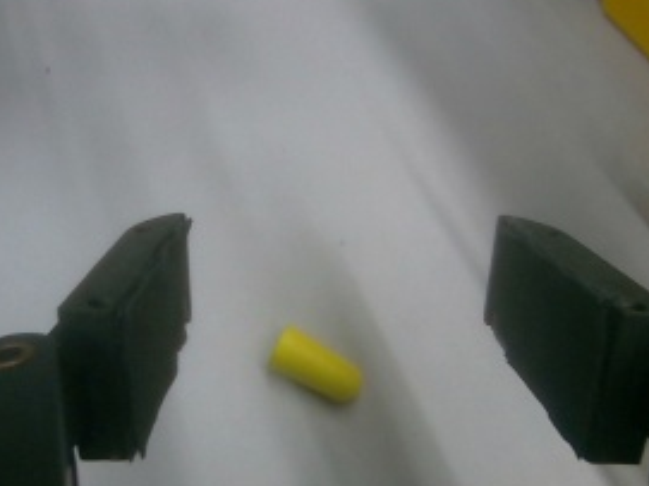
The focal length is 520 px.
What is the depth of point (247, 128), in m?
0.181
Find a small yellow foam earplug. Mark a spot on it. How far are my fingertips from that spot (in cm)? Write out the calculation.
Where the fingertips would meet: at (332, 243), depth ≈ 11.2 cm
Small yellow foam earplug: at (305, 360), depth ≈ 13.3 cm
Ahead = object depth − fingertip depth = 13.3 − 11.2 = 2.1 cm
Right of the fingertips ≈ -0.5 cm
Down from the fingertips ≈ 3.1 cm
Distance = √(ahead² + right² + down²) = √(2.1² + (-0.5)² + 3.1²) = 3.8 cm
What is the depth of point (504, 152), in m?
0.176
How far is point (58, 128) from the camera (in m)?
0.181
